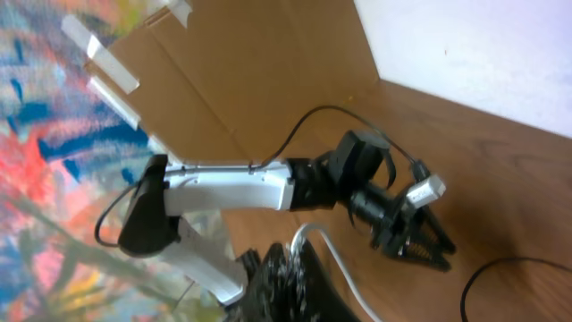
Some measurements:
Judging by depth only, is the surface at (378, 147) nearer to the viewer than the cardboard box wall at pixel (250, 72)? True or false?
true
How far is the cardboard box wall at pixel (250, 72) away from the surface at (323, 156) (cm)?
57.7 centimetres
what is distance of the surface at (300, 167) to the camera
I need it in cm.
45.2 centimetres
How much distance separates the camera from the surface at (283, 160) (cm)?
47.2 centimetres
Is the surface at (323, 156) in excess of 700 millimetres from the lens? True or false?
false
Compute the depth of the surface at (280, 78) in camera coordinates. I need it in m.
1.014 metres
